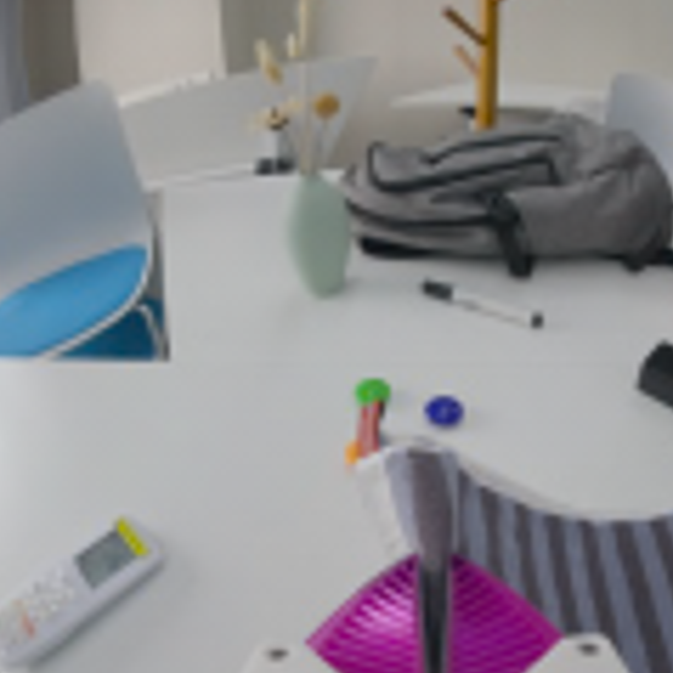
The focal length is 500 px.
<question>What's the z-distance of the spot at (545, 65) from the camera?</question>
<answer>Somewhere near 2.109 m.</answer>
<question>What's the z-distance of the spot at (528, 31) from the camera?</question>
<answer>Somewhere near 2.028 m.</answer>
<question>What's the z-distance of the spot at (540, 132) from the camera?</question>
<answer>Somewhere near 0.582 m.</answer>
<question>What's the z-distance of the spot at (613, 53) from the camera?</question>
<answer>Somewhere near 1.958 m.</answer>
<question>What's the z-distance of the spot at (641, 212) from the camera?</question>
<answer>Somewhere near 0.525 m.</answer>
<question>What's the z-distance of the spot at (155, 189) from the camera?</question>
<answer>Somewhere near 1.419 m.</answer>
